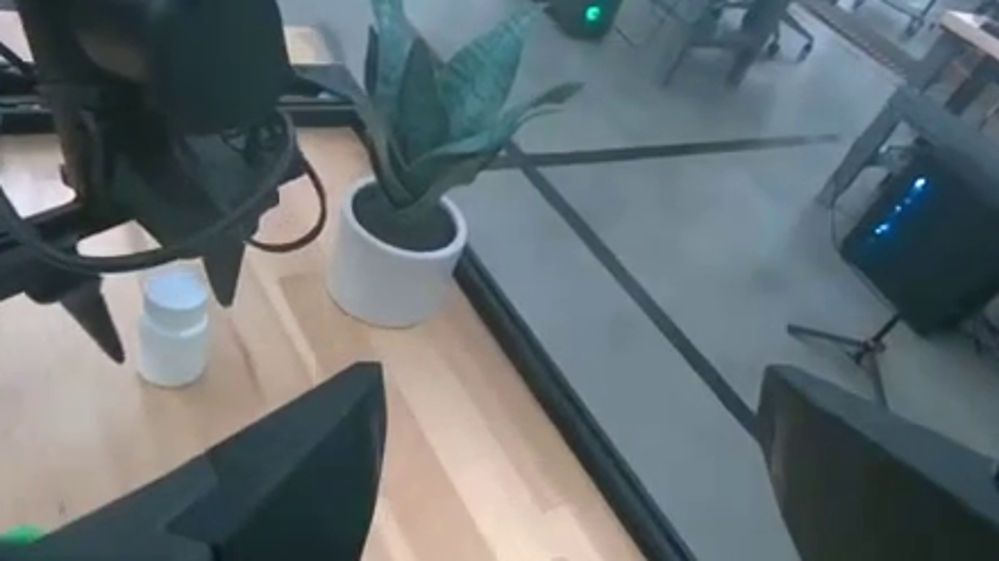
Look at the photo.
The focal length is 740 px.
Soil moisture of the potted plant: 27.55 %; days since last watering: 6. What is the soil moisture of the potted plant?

The soil moisture of the potted plant is 27.55 %.

What's the z-distance of the white plant pot near 400,255 from the camera?

Measured from the camera, the white plant pot near 400,255 is 522 mm away.

How far laterally do the gripper fingers have to travel to be aligned with the bottle near 173,325?

The arm's lateral step to align the jaws with the bottle near 173,325 is 203 mm left.

If the gripper were to line up with the white plant pot near 400,255, would it shift left or right?

From the hand's current position, the white plant pot near 400,255 is to the left.

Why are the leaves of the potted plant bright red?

The plant's leaves aren't red; they are green.

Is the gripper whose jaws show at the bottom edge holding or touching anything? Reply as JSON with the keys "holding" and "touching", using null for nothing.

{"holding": null, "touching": null}

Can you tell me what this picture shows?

A camera view between two dark gripper jaws shows a wooden tabletop with a potted green plant, a small white container and another dark robotic gripper, with a grey floor and equipment beyond.

